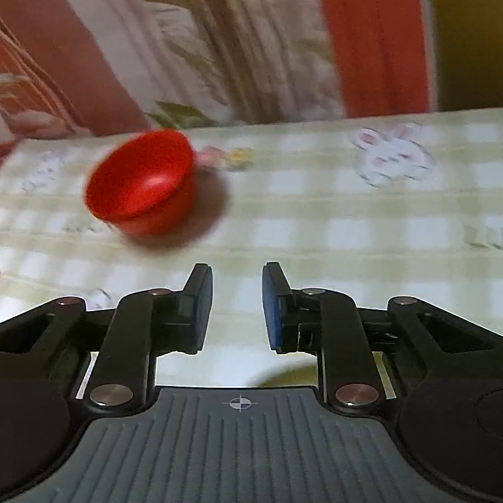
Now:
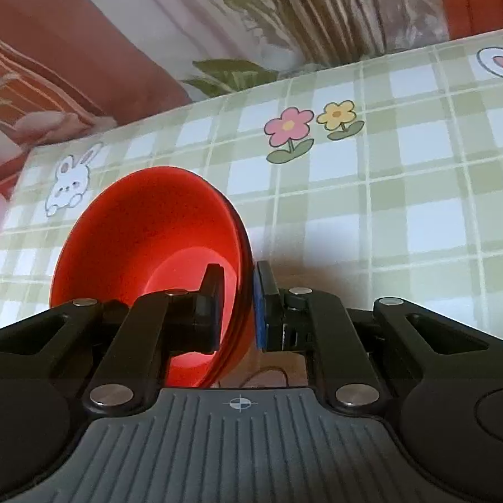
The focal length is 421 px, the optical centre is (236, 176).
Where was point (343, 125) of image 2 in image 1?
[240, 163]
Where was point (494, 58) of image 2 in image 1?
[362, 134]
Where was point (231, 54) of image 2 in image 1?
[184, 101]
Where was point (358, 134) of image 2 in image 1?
[247, 170]
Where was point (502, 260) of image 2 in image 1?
[312, 261]
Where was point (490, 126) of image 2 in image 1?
[340, 180]
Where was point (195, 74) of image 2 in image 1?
[157, 111]
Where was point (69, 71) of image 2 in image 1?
[67, 86]
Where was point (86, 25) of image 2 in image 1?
[87, 56]
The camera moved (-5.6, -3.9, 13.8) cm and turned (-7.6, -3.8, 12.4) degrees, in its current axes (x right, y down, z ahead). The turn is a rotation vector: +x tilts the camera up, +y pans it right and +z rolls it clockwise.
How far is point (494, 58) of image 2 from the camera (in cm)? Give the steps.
Same point in image 1: (362, 134)
Lens distortion: too large to triangulate
Depth ≈ 27.0 cm
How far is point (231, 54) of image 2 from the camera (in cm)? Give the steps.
Same point in image 1: (184, 101)
Lens distortion: small
Corrected for the turn = (184, 101) rotated by (7.6, 3.8, -12.4) degrees = (189, 53)
Disparity in x = 189 - 231 = -42 px
Pixels from centre = 189 - 236 = -47 px
Depth = (focal length * move right - pixels from centre * move ahead) / disparity = (421 * (-5.6) - (-47) * 13.8) / (-42) = (-2357.6 - (-648.6)) / (-42) = -1709 / (-42) = 40.7 cm
